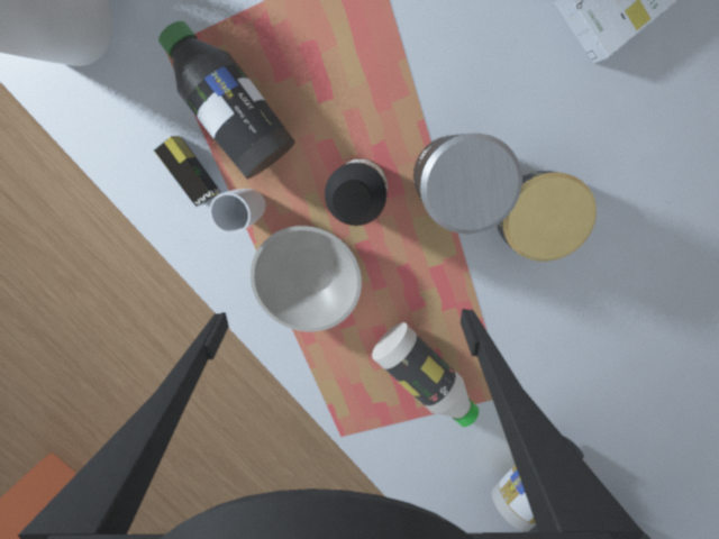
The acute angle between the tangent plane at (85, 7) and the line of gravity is 3°.
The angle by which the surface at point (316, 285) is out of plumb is 89°.
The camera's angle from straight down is 19°.
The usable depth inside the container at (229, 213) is 5 cm.
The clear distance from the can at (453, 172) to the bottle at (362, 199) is 3 cm.
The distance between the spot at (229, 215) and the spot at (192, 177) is 5 cm.
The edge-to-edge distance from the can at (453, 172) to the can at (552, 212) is 2 cm.
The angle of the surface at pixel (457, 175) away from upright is 90°.
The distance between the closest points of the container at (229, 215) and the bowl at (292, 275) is 2 cm.
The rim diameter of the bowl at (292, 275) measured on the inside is 11 cm.
